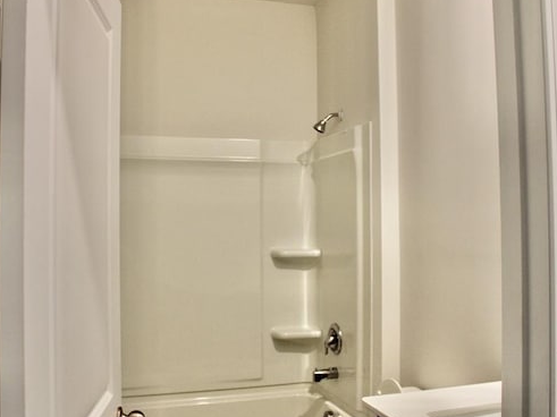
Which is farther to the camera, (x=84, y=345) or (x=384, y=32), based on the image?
(x=384, y=32)

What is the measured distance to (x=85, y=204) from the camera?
111 cm

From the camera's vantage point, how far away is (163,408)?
2.36 meters

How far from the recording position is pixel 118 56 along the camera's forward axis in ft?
4.97

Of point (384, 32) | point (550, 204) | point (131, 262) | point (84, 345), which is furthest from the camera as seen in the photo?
point (131, 262)

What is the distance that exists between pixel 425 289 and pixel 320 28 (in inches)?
63.0

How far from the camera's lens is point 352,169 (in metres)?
2.10

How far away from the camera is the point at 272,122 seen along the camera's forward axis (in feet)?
8.75

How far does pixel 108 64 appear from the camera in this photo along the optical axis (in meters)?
1.36

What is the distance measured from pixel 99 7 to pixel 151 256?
1423 millimetres

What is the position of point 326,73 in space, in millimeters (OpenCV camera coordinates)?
(249, -706, 2568)

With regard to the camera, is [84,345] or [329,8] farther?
[329,8]

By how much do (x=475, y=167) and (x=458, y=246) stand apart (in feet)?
0.85

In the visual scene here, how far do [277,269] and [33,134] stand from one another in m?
1.89

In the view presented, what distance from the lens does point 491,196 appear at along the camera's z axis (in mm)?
1406

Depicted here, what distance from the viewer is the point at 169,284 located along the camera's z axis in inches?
96.7

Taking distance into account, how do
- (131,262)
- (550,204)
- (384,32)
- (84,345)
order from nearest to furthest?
(550,204)
(84,345)
(384,32)
(131,262)

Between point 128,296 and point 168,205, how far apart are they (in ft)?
1.56

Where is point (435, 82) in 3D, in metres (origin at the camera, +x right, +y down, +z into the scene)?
(0.54, -0.43, 1.68)

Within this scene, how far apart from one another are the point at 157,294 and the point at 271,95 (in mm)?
1192

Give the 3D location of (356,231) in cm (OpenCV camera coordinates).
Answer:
(32, 10, 203)

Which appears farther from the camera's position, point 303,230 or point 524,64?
point 303,230

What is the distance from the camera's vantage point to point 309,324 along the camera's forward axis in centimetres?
260
